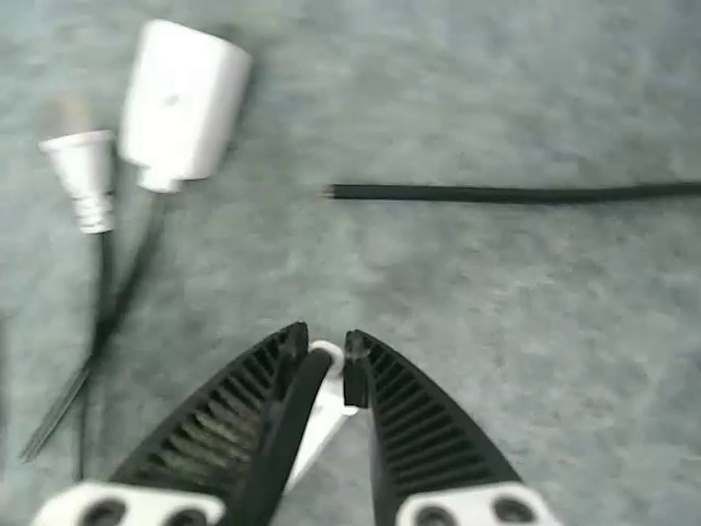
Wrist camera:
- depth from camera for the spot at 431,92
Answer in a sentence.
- The picture puts the spot at 431,92 at a depth of 7.8 inches.
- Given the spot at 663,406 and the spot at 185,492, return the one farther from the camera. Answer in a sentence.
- From the camera's viewpoint, the farther of the spot at 663,406 and the spot at 185,492 is the spot at 663,406.
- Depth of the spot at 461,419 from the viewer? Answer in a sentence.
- Seen from the camera, the spot at 461,419 lies at a depth of 3.8 inches.
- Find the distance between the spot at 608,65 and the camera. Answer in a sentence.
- Looking through the camera, the spot at 608,65 is about 7.0 inches away.
